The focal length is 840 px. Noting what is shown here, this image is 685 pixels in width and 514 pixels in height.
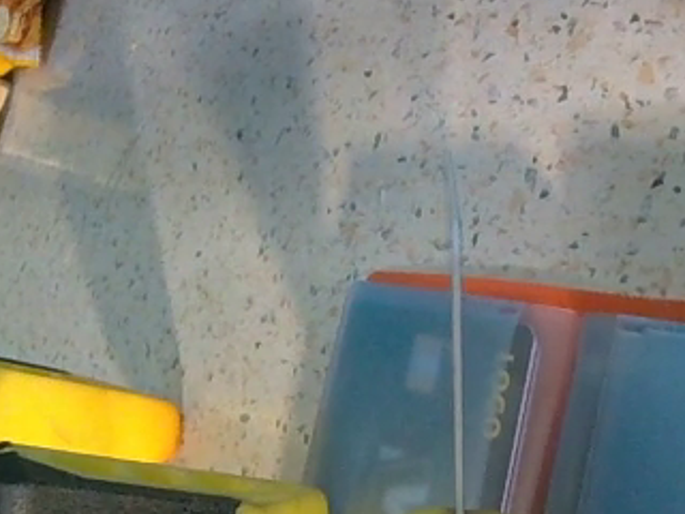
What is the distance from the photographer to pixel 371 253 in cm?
20.4

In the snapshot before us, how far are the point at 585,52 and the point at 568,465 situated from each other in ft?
0.271

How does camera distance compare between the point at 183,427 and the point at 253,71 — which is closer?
the point at 183,427

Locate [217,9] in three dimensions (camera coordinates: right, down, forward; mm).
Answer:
(-45, -90, 313)

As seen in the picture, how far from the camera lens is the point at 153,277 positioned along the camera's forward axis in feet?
0.975

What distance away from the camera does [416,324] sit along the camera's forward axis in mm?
168

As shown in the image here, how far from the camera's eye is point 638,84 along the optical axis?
0.152 m

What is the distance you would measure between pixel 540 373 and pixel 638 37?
0.067m

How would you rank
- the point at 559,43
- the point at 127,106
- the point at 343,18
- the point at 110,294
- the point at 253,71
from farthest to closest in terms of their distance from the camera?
1. the point at 127,106
2. the point at 110,294
3. the point at 253,71
4. the point at 343,18
5. the point at 559,43

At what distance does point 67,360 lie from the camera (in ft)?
1.113

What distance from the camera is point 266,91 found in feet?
0.874

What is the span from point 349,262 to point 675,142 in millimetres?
91

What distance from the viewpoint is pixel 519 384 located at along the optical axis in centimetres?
14.4

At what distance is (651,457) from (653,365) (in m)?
0.014

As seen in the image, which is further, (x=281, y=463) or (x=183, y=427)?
(x=183, y=427)

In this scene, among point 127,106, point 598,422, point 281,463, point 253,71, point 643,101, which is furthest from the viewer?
point 127,106

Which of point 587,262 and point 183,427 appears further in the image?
point 183,427

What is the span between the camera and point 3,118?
1.663 feet

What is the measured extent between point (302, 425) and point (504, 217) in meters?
0.075

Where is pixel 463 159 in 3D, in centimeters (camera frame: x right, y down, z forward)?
(2.7, -2.2, 18.6)

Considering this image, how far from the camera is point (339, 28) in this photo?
242 millimetres

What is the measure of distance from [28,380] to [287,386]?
7.2 centimetres

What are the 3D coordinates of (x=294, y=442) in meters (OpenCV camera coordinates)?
(-0.011, 0.046, 0.210)
